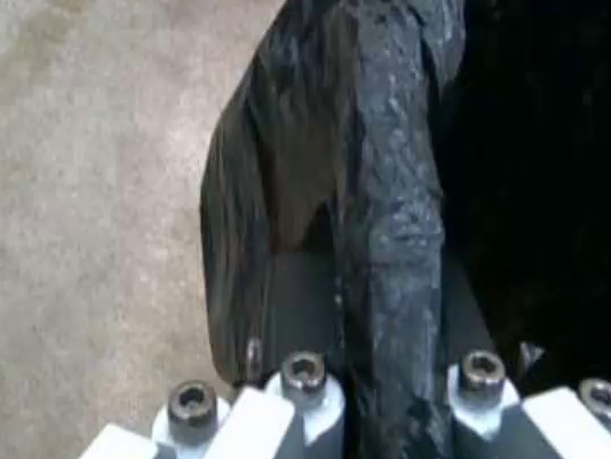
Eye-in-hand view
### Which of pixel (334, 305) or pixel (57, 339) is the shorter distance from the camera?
Pixel (334, 305)

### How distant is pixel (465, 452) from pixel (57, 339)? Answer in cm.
44.9 centimetres

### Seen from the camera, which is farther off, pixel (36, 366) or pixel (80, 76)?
Pixel (80, 76)

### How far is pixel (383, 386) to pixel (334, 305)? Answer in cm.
1.9 centimetres

